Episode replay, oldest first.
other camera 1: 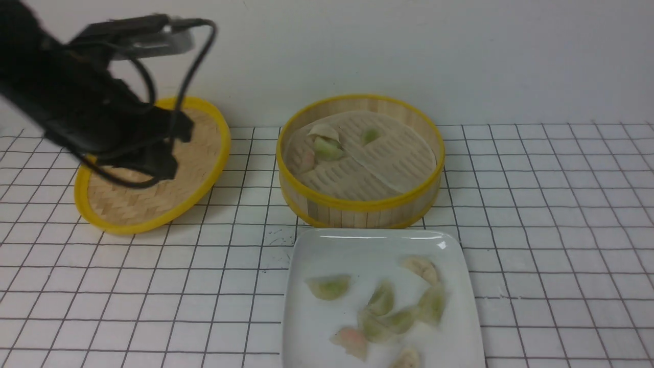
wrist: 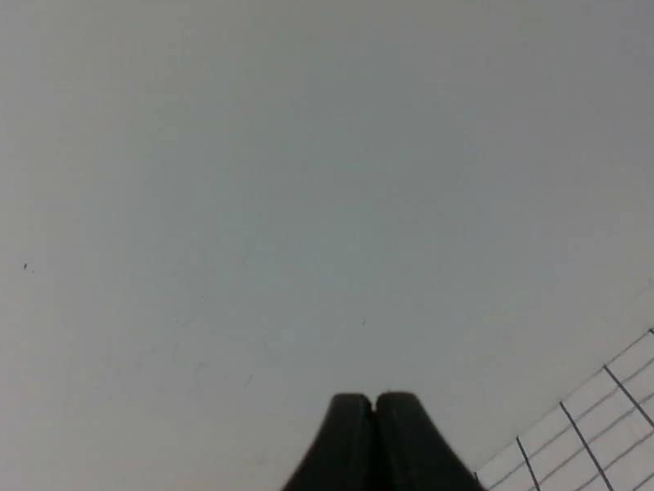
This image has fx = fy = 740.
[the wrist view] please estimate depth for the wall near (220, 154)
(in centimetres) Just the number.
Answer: 58.7
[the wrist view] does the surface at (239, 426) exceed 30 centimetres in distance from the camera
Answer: yep
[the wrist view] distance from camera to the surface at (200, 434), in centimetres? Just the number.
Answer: 64.7
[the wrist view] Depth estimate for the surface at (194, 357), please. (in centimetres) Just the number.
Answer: 62.9
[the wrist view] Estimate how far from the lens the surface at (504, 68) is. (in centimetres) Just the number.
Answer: 56.5
